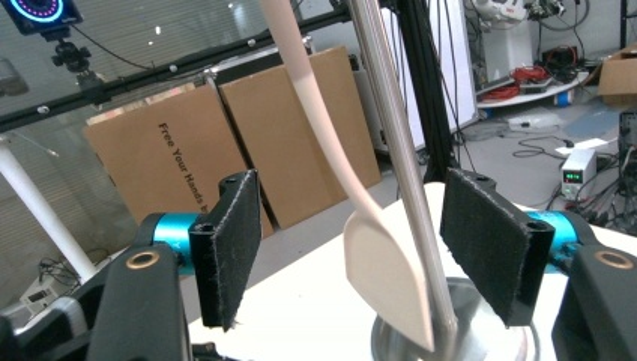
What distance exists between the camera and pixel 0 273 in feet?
7.052

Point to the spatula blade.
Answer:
(383, 274)

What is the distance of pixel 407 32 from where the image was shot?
1.197 m

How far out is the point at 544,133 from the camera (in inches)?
78.62

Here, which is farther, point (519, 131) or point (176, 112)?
point (519, 131)

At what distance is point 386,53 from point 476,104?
239.1 cm

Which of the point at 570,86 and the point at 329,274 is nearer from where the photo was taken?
the point at 329,274

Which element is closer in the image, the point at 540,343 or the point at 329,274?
the point at 540,343

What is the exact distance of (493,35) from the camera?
2.429m

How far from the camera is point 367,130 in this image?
6.595 ft

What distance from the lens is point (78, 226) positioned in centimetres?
231.6

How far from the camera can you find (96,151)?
1.505m

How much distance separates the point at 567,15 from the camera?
2483mm

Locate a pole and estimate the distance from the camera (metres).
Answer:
(394, 151), 0.240 metres

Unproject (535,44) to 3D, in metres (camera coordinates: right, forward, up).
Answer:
(1.778, 2.658, 1.108)

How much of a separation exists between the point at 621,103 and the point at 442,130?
58.94 inches

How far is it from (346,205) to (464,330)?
1.703m

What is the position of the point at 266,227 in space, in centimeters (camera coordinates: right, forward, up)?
(-30.9, 193.1, -28.6)

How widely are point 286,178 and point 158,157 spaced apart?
672 mm
